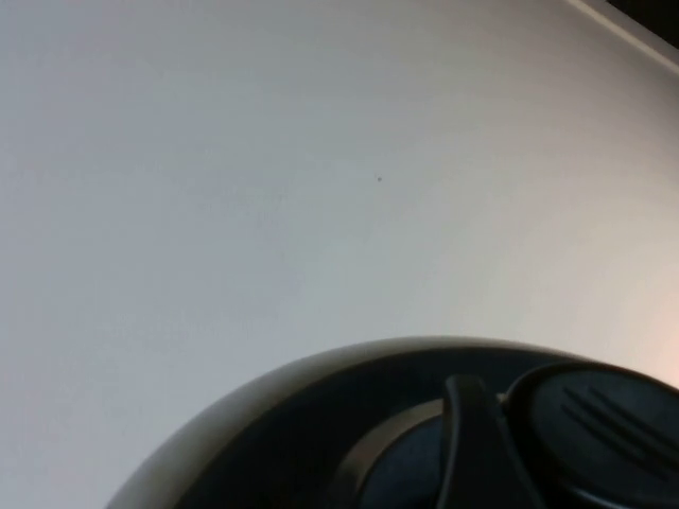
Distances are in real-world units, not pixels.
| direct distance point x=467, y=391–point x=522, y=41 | 20 inches. |
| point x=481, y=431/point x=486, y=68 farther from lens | Point x=486, y=68. |
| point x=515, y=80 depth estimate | 21 inches. |
